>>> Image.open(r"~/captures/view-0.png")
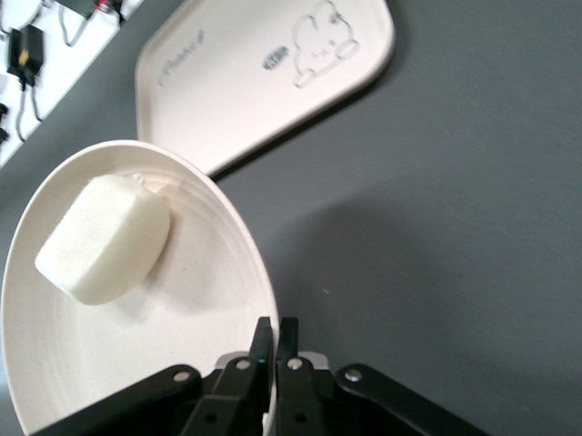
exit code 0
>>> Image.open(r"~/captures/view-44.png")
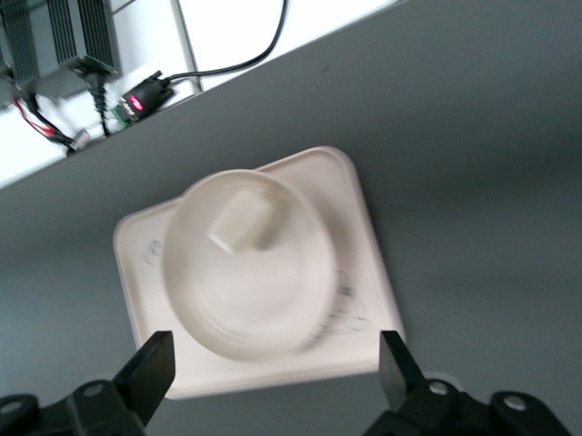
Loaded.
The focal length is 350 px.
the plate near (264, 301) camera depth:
38.2 cm
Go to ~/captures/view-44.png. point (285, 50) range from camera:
37.9 cm
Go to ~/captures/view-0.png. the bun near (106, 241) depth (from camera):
16.7 cm
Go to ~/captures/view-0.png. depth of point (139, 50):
48.0 cm
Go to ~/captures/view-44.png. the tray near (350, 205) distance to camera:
34.8 cm
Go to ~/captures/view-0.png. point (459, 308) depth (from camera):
19.9 cm
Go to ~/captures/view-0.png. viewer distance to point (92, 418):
9.2 cm
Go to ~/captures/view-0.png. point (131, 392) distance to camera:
10.3 cm
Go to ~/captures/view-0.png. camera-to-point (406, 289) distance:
21.9 cm
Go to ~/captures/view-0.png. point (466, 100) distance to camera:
21.3 cm
